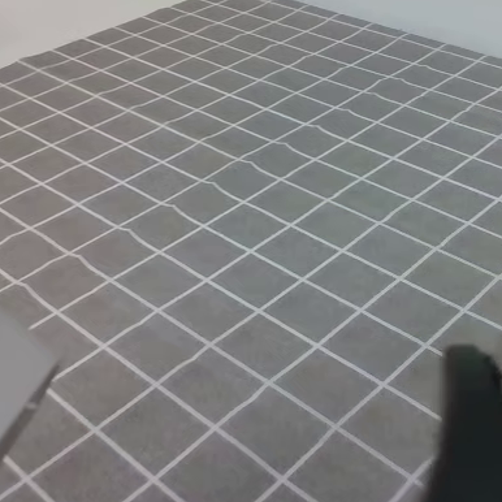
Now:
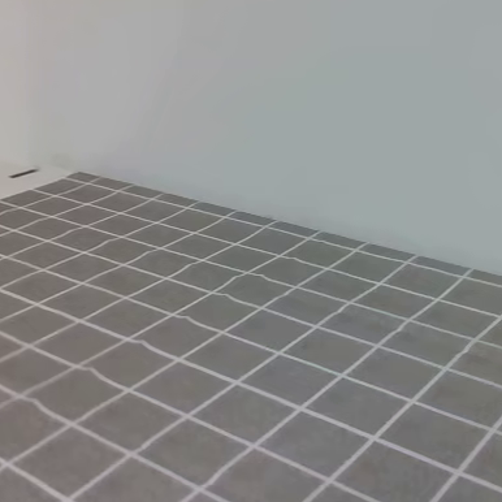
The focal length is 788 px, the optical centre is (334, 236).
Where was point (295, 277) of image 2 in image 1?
[429, 82]
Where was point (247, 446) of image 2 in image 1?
[408, 199]
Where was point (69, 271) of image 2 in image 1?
[246, 69]
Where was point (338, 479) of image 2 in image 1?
[474, 222]
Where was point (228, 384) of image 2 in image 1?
[387, 159]
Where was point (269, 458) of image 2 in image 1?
[424, 207]
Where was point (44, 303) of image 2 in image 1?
[235, 94]
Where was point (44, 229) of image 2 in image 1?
[216, 34]
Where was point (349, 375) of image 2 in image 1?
[477, 157]
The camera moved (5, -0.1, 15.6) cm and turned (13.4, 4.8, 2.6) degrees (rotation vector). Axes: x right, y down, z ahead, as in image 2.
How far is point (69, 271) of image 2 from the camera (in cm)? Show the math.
In image 1: (246, 69)
Lens distortion: small
Corrected for the turn = (246, 69) rotated by (-13.4, -4.8, -2.6) degrees = (177, 260)
Shift in x = 177 - 69 = 108 px
Pixels from centre = 177 - 334 = -157 px
Depth = (focal length · move right - pixels from centre · move ahead) / shift = (788 · 5 - (-157) · 15.6) / 108 = (3940 - (-2449.2)) / 108 = 6389.2 / 108 = 59.2 cm
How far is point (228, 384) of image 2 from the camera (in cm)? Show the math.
In image 1: (387, 159)
Lens distortion: small
Corrected for the turn = (387, 159) rotated by (-13.4, -4.8, -2.6) degrees = (321, 343)
Shift in x = 321 - 228 = 93 px
Pixels from centre = 321 - 334 = -13 px
Depth = (focal length · move right - pixels from centre · move ahead) / shift = (788 · 5 - (-13) · 15.6) / 93 = (3940 - (-202.8)) / 93 = 4142.8 / 93 = 44.5 cm
